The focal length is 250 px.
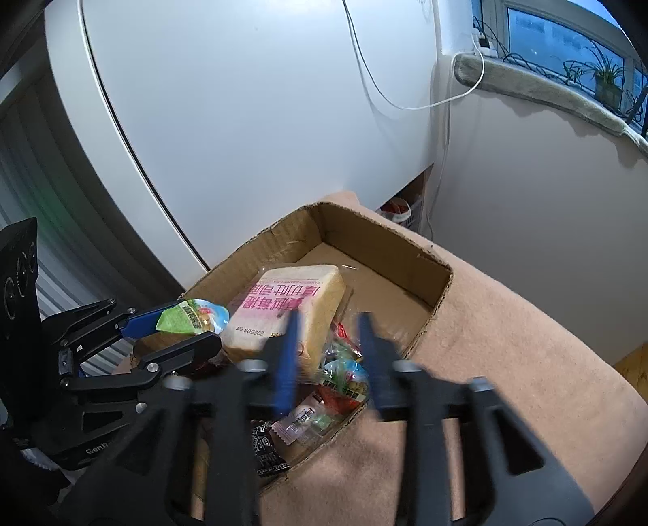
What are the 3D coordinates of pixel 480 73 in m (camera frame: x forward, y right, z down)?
(0.346, 0.331, -0.396)

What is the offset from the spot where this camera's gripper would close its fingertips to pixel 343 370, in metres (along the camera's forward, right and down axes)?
(0.047, 0.012, 0.050)

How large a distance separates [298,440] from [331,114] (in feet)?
1.250

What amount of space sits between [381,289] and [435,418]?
0.644 feet

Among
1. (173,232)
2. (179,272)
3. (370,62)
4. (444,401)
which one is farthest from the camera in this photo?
(370,62)

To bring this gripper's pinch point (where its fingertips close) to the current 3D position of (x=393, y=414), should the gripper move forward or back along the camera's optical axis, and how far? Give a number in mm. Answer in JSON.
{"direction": "back", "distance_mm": 66}

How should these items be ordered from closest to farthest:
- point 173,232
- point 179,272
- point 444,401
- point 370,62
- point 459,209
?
point 444,401 → point 173,232 → point 179,272 → point 370,62 → point 459,209

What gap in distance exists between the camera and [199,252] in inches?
11.03

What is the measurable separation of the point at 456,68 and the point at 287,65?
41.6 cm

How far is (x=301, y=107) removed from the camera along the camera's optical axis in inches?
10.91

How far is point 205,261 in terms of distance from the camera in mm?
292

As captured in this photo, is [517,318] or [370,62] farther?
[370,62]

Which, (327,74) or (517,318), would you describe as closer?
(517,318)

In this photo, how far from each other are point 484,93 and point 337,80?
1.219 feet

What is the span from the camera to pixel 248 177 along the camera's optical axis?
11.03 inches

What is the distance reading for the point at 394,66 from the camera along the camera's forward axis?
336mm

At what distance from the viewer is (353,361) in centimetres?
18.3

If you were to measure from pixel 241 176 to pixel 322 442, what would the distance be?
28.3 centimetres

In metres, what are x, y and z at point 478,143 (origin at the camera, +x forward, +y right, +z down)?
(0.480, 0.373, -0.280)

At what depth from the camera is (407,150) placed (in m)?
0.499

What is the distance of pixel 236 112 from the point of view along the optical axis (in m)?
0.225

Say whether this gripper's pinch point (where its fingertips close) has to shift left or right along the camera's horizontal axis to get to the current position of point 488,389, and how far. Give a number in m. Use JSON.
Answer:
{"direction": "right", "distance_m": 0.050}

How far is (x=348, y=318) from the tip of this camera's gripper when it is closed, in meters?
0.104

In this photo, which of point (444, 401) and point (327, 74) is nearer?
point (444, 401)

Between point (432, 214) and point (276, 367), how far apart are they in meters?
0.791

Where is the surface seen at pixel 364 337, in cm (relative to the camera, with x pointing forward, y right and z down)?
(9.7, 1.6, 3.2)

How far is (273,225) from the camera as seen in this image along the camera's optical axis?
24.6 centimetres
